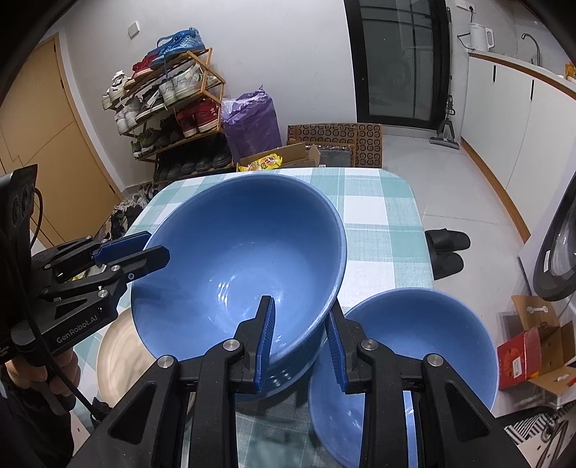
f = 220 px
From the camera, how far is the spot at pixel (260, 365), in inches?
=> 2.8 in
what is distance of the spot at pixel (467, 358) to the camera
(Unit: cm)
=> 14.4 cm
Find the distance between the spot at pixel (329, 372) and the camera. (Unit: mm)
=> 164 mm
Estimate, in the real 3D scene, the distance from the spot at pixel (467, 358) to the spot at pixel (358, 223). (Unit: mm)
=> 264 mm
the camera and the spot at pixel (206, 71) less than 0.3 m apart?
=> no
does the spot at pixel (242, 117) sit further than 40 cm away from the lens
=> yes
